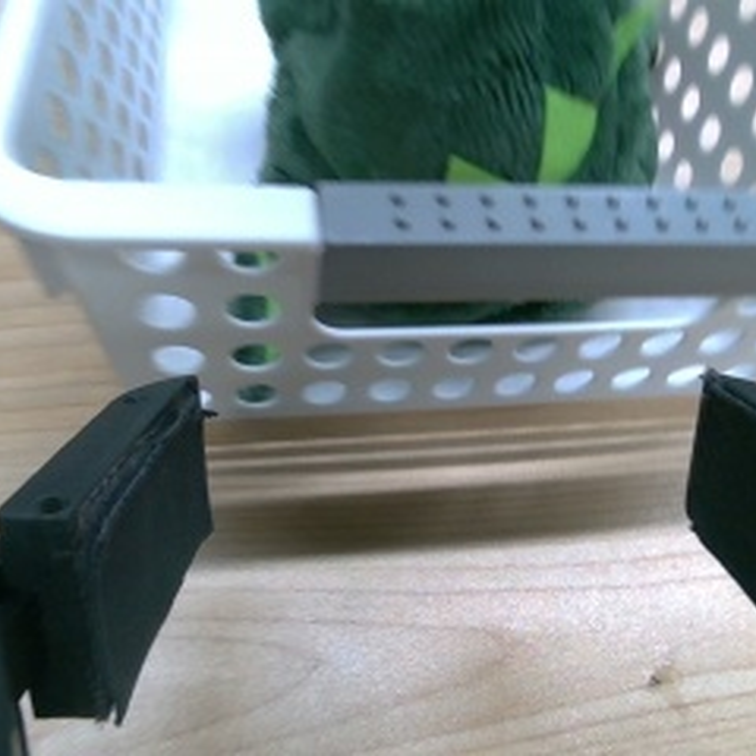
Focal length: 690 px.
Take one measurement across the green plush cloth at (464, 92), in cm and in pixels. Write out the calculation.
Real size ≈ 8.3 cm
Opposite edges: (275, 92), (647, 92)
Size in the image = 647 − 275 = 372 px
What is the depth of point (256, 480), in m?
0.154
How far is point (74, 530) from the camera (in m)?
0.064
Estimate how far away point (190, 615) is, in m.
0.137
